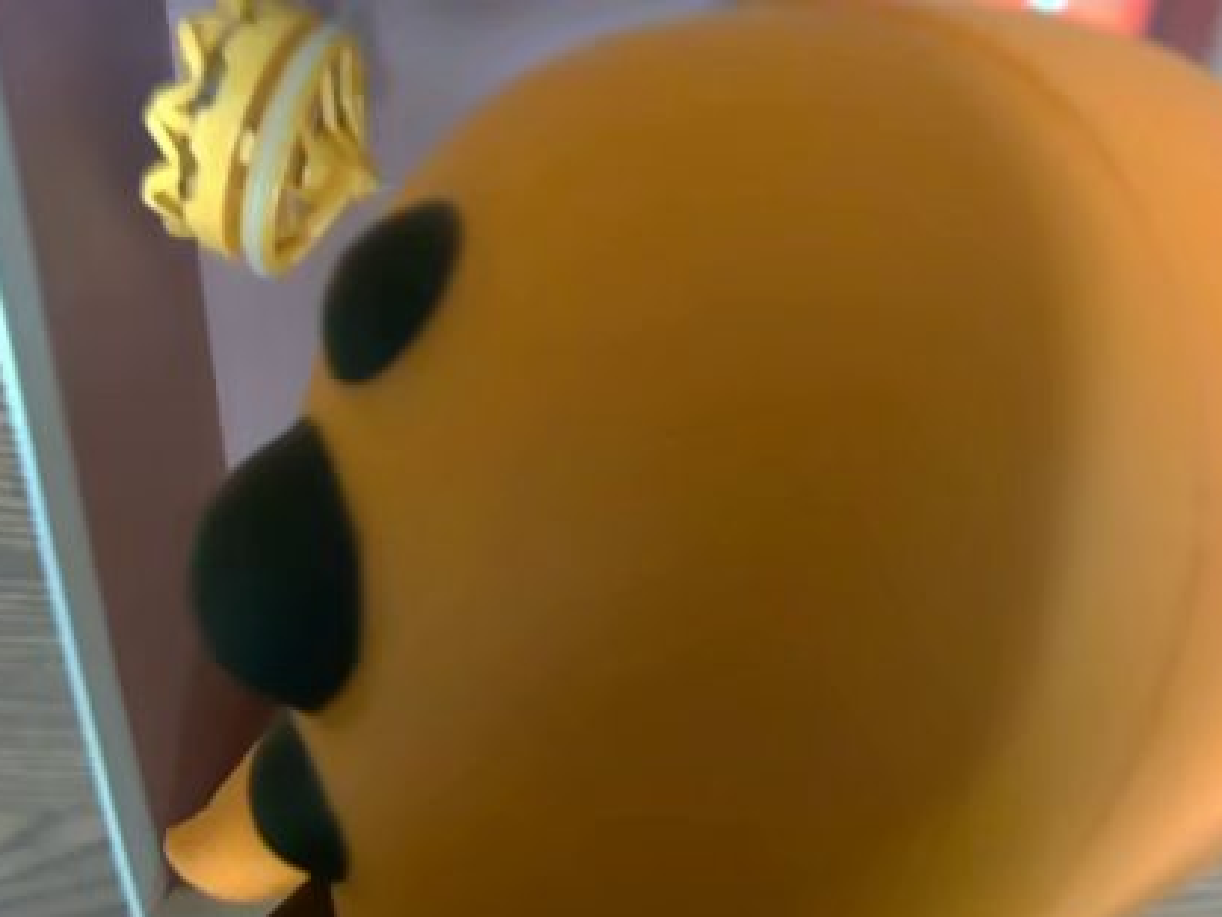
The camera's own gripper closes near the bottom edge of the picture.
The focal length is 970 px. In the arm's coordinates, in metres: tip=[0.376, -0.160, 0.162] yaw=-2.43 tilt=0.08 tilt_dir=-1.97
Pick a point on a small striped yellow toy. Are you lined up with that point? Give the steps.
Small striped yellow toy: pixel (255, 122)
Spot straight below the gripper: (550, 400)
Error right in the image ≈ -0.053 m
Error up in the image ≈ 0.067 m
Image right, in the arm's axes = (cos(yaw), sin(yaw)) = (cos(-2.43), sin(-2.43)) = (-0.757, -0.653)
Image up, in the arm's axes = (-sin(yaw), cos(yaw)) = (0.653, -0.757)
Move = error right × image right + error up × image up = -0.053 × (-0.757, -0.653) + 0.067 × (0.653, -0.757) = (0.084, -0.016) m
Target = tip + move = (0.376, -0.160) + (0.084, -0.016) = (0.460, -0.176) m
Distance to move = √(0.084² + (-0.016)²) = 0.086 m
Lined up (within 0.02 m)? 0.086 ≥ 0.02, so no
